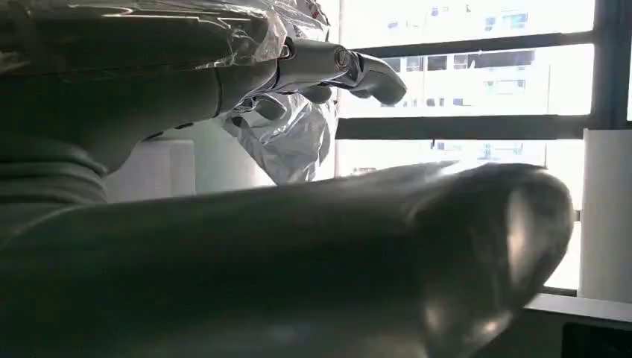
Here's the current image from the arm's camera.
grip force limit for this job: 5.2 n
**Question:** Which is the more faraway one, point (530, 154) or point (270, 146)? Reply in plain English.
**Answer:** The farther one is point (530, 154).

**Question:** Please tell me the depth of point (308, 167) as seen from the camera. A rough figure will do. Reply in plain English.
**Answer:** Maybe 32 centimeters.

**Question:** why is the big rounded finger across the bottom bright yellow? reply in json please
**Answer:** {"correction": "the big rounded finger isn't yellow, it's dark grey"}

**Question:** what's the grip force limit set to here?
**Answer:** the grip force limit is 5.2 n.

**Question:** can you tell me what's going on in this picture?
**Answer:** a dark grey robot hand fills much of the view, with crinkly shiny plastic or foil by its upper fingers and a bright window behind it.

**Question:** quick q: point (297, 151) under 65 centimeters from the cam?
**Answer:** Yes

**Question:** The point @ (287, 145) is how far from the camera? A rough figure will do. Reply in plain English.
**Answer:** Roughly 30 centimeters.

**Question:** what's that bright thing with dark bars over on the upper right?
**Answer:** a window

